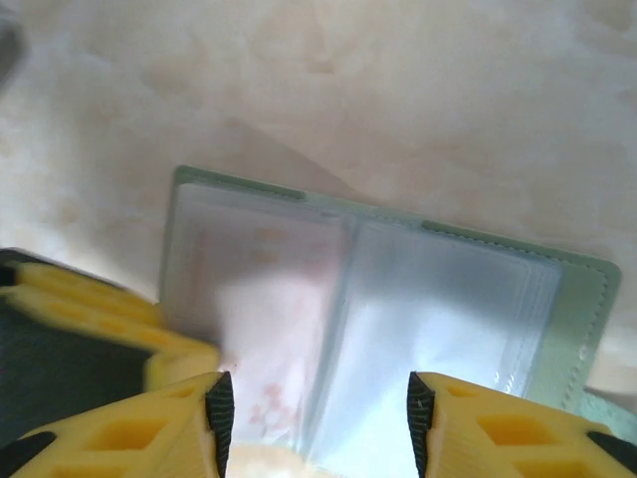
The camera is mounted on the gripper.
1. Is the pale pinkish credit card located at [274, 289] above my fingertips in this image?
Yes
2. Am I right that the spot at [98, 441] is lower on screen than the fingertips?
Yes
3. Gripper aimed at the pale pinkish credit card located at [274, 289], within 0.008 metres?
No
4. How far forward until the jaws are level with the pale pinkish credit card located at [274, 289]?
5.8 centimetres
